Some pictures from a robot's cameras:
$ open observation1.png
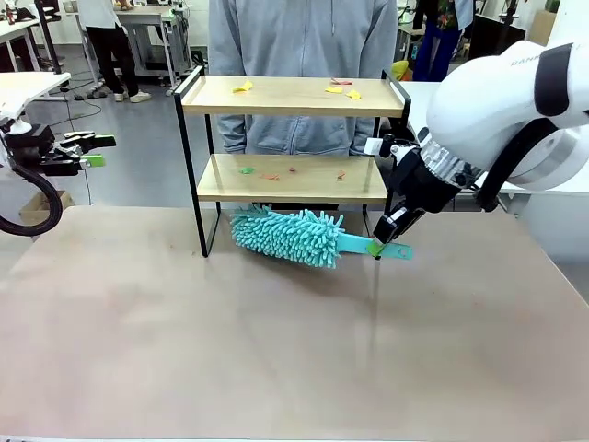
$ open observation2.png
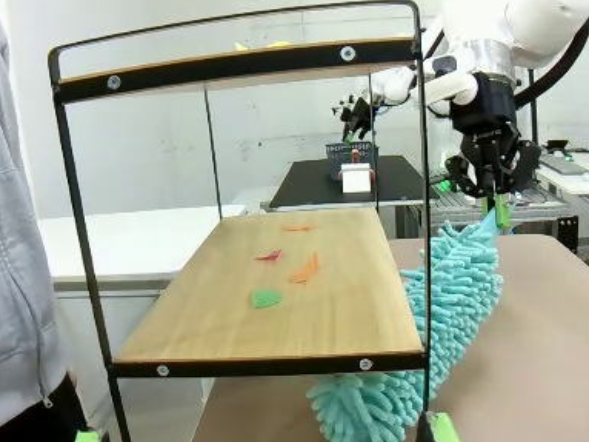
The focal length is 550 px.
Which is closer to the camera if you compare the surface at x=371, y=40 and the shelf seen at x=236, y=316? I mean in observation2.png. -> Should be the surface at x=371, y=40.
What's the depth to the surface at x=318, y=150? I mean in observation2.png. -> I'd say 3.493 m.
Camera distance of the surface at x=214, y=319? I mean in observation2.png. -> Around 0.388 m.
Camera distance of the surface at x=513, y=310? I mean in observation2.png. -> About 0.734 m from the camera.
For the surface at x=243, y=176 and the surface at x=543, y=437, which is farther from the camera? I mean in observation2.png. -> The farther one is the surface at x=243, y=176.
